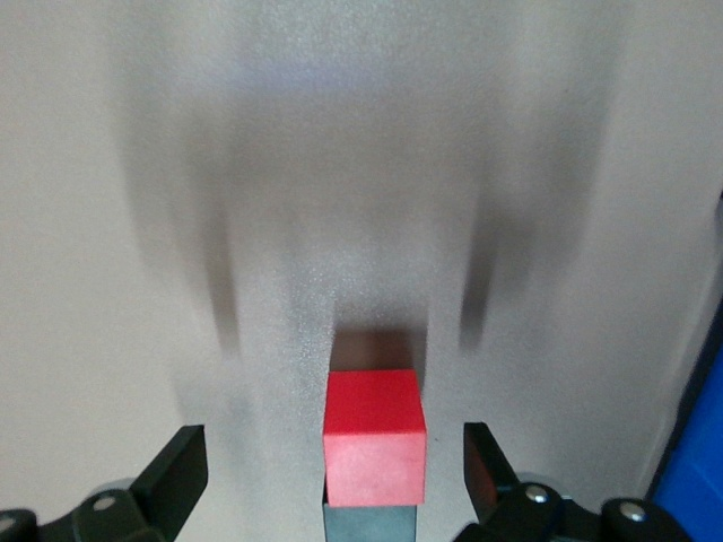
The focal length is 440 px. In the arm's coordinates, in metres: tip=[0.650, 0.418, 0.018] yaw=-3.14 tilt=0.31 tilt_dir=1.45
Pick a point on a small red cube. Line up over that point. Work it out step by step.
Small red cube: pixel (374, 448)
Going straight down, the gripper lands at: (335, 431)
Gap right in the picture ≈ 0.014 m
Gap up in the picture ≈ 0.009 m, ignoring height (the point only appears below the landing spot because of the viewpoint)
Picture right, in the arm's axes = (cos(yaw), sin(yaw)) = (cos(-3.14), sin(-3.14)) = (-1.000, -0.002)
Picture up, in the arm's axes = (-sin(yaw), cos(yaw)) = (0.002, -1.000)
Move = gap right × picture right + gap up × picture up = 0.014 × (-1.000, -0.002) + 0.009 × (0.002, -1.000) = (-0.014, -0.009) m
Goal = tip + move = (0.650, 0.418) + (-0.014, -0.009) = (0.636, 0.409) m
Distance to move = √((-0.014)² + (-0.009)²) = 0.017 m
Lined up before the move (within 0.02 m)? 0.017 < 0.02, so yes
